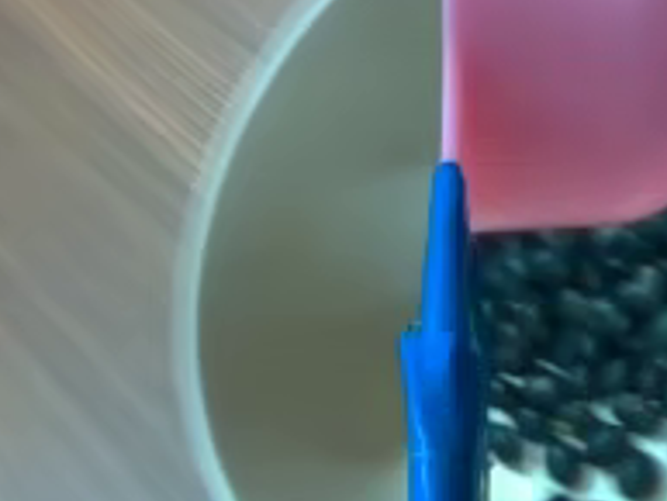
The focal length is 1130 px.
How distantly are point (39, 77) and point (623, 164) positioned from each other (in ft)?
1.223

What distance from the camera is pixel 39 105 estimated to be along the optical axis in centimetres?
46.1

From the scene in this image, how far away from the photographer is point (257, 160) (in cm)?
25.2

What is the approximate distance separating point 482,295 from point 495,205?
0.427 feet

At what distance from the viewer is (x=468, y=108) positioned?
0.130 m

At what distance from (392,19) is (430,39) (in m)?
0.011

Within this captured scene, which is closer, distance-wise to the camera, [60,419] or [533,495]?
[533,495]

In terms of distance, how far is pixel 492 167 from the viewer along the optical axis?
13.4cm

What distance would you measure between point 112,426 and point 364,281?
0.145m

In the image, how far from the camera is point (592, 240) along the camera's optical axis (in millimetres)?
255

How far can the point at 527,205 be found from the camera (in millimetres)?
138

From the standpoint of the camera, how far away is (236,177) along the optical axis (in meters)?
0.249

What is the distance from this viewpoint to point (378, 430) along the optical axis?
0.259 m

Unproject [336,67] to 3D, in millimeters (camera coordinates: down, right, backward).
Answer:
(-41, 2, -256)

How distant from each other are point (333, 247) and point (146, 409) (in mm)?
136

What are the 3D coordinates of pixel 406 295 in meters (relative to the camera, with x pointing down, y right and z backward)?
(0.011, 0.019, -0.276)

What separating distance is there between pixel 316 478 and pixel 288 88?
85mm

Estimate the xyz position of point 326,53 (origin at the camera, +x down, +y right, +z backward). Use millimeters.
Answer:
(-44, -1, -253)

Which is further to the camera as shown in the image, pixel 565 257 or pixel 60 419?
pixel 60 419

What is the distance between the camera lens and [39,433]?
399 mm
